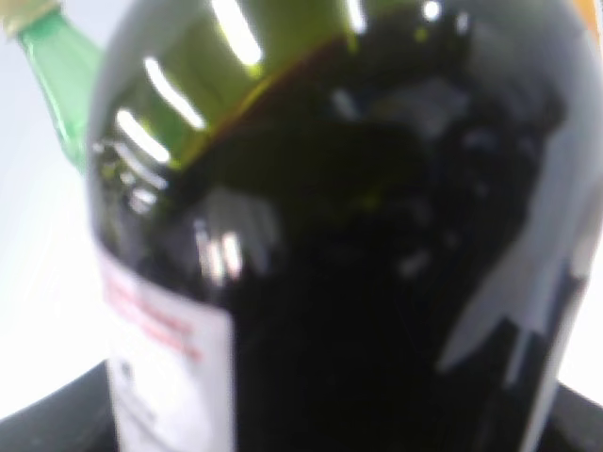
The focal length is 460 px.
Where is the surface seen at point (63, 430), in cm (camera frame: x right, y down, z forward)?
(-3.4, 3.1, 6.5)

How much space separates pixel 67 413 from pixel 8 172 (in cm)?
43.5

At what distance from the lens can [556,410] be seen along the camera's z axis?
73mm

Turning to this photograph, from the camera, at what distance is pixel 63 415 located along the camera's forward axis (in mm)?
70

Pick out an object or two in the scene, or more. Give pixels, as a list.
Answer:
- dark bottle (377,236)

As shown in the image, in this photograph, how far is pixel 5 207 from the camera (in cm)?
43.3

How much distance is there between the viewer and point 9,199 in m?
0.433

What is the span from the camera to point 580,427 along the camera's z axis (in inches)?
2.64

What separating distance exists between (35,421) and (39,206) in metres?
0.430

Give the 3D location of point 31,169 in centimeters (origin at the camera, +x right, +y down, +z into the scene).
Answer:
(-25.2, -3.9, 43.2)

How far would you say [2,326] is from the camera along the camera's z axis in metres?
0.450

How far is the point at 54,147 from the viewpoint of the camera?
0.431m

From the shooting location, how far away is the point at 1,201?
16.99 inches

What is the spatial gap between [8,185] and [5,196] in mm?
11
